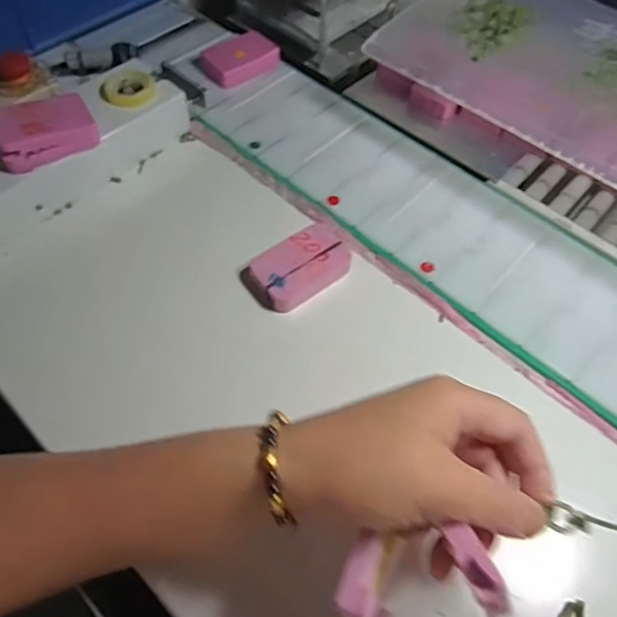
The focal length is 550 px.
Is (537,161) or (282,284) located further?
(537,161)

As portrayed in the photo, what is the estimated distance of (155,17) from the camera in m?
0.618

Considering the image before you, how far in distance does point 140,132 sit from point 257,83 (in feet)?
0.435

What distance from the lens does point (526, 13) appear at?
419 millimetres

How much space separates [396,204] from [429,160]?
62mm

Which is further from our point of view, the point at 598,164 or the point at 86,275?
the point at 86,275

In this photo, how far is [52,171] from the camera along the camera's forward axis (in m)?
0.431

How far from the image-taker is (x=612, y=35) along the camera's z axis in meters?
0.414

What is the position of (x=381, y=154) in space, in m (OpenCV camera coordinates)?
(0.064, -0.139, 0.482)

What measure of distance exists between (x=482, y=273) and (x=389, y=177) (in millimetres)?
118

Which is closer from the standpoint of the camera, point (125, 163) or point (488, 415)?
point (488, 415)

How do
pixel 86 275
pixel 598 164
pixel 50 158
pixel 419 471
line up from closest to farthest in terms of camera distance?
1. pixel 419 471
2. pixel 598 164
3. pixel 50 158
4. pixel 86 275

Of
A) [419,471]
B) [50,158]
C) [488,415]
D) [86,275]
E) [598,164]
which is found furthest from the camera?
[86,275]

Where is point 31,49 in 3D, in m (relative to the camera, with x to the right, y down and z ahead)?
(-0.277, -0.260, 0.533)

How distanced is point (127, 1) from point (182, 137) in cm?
21.8

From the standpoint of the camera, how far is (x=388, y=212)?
0.450m

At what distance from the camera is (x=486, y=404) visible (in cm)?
26.0

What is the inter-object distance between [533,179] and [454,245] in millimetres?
119

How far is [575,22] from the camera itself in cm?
42.5

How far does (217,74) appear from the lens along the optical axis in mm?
518

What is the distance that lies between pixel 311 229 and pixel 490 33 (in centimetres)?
20.4

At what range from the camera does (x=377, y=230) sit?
44.0cm

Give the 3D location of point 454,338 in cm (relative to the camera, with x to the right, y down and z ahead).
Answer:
(10.6, 1.9, 40.5)
